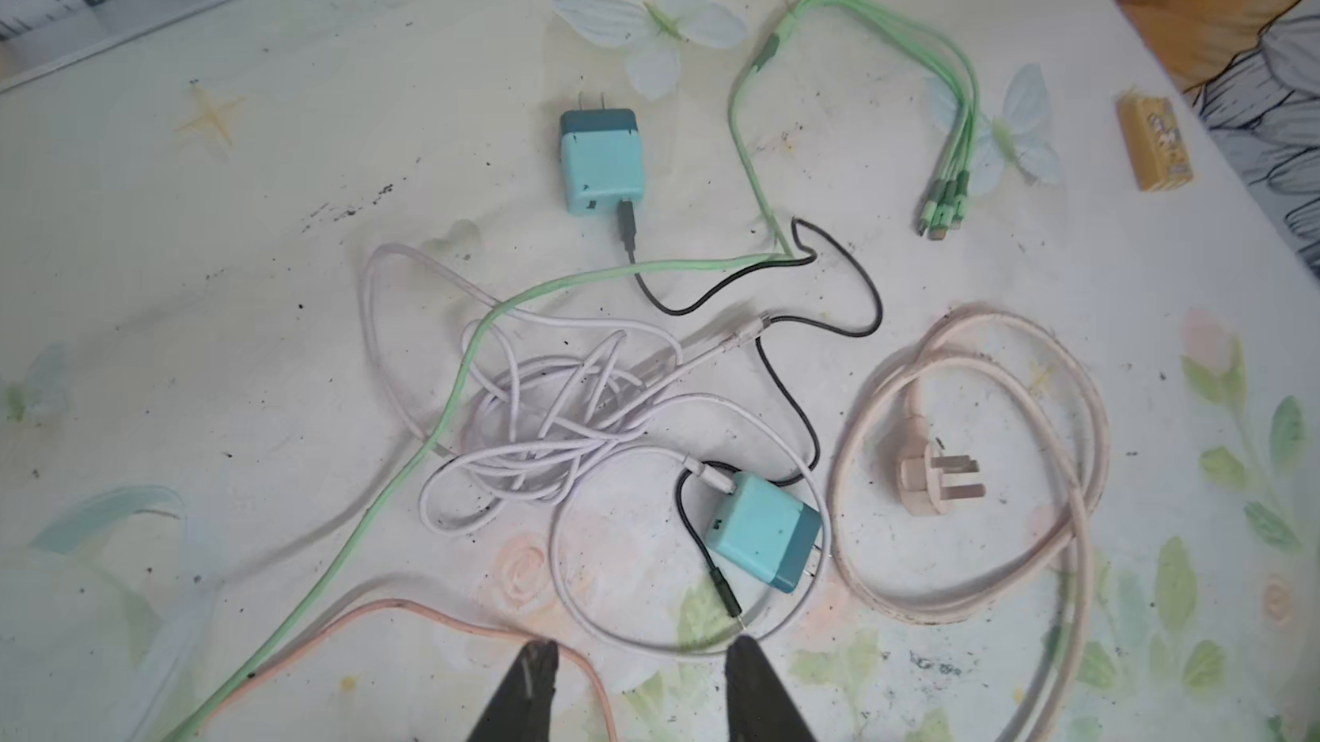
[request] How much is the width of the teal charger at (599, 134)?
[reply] ~4.2 centimetres
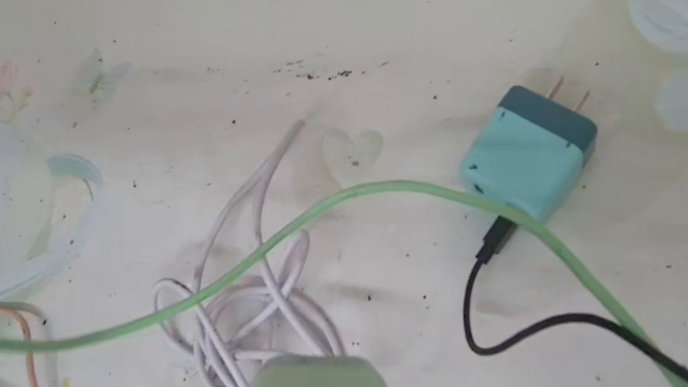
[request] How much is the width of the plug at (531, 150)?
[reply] ~4.2 centimetres
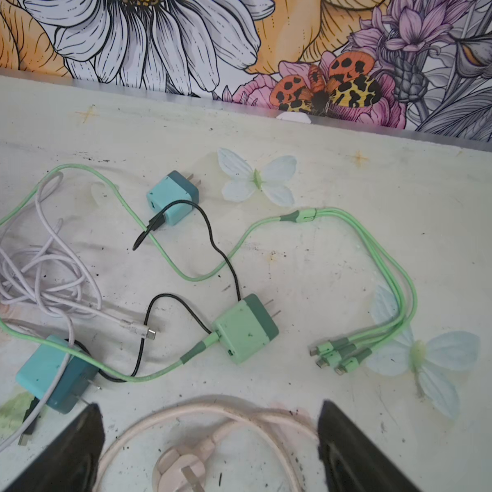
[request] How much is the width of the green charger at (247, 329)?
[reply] ~4.7 centimetres
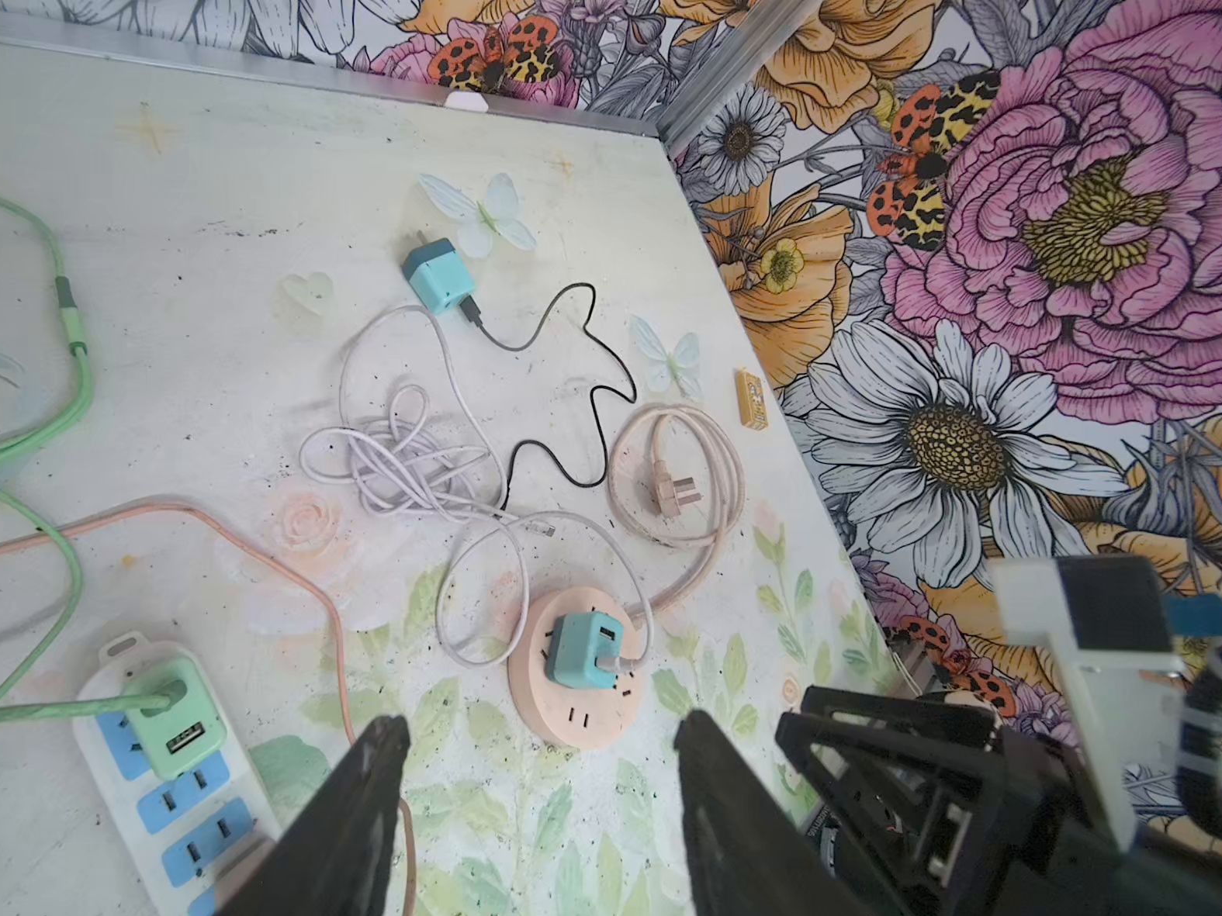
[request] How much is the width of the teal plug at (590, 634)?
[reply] ~4.6 centimetres
